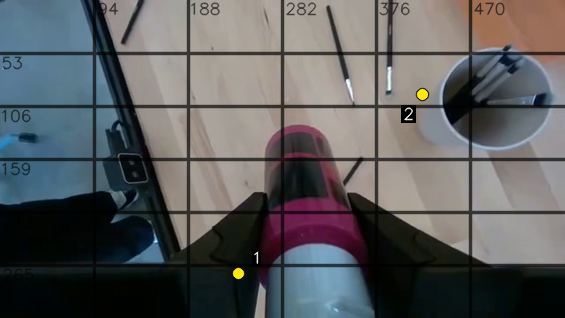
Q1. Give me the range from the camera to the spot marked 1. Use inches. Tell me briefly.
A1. It's about 2.5 in away.

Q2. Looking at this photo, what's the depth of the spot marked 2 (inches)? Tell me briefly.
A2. Its depth is about 14.3 in.

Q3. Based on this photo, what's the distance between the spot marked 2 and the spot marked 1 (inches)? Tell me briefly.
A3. About 14.5 in apart.

